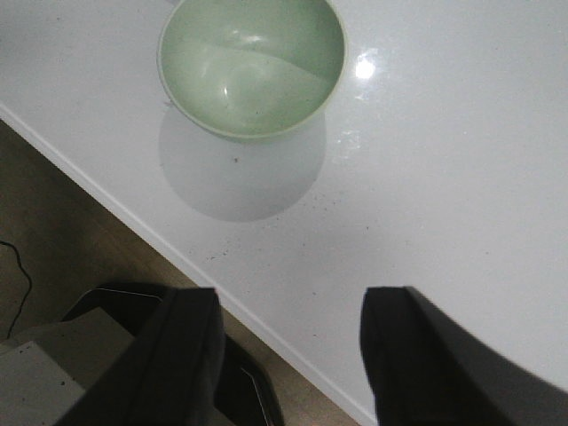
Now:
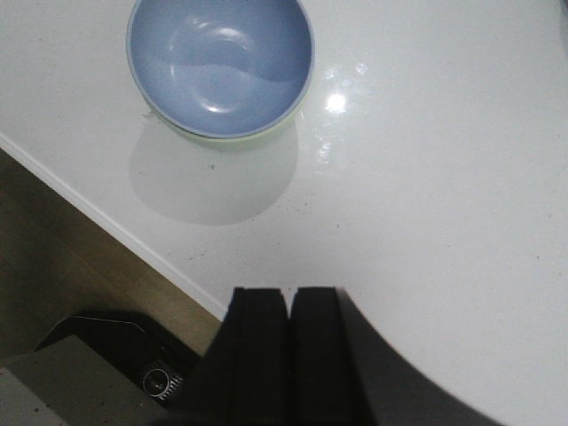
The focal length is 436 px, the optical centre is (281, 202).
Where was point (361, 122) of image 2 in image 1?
[396, 114]
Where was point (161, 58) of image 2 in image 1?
[183, 43]
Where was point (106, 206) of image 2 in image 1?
[126, 199]
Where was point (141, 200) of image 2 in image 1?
[162, 194]
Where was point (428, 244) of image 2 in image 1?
[464, 249]
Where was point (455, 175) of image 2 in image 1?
[497, 174]
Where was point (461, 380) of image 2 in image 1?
hidden
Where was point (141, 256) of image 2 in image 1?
[162, 252]
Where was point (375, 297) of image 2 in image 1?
hidden
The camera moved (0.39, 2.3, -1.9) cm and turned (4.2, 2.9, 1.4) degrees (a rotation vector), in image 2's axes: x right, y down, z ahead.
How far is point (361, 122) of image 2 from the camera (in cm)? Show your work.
In image 1: (396, 114)
Lens distortion: small
Without the rotation = (396, 114) rotated by (-4.2, -2.9, -1.4) degrees = (370, 145)
Disparity in y = 145 - 122 = 23 px
Pixels from centre = 145 - 202 = -57 px
Depth = (focal length * move down - pixels from centre * move ahead) / disparity = (436 * 2.3 - (-57) * (-1.9)) / 23 = (1002.8 - 108.3) / 23 = 894.5 / 23 = 38.9 cm
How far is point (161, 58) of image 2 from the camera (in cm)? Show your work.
In image 1: (183, 43)
Lens distortion: small
Without the rotation = (183, 43) rotated by (-4.2, -2.9, -1.4) degrees = (159, 79)
Disparity in y = 79 - 58 = 21 px
Pixels from centre = 79 - 202 = -123 px
Depth = (focal length * move down - pixels from centre * move ahead) / disparity = (436 * 2.3 - (-123) * (-1.9)) / 21 = (1002.8 - 233.7) / 21 = 769.1 / 21 = 36.6 cm
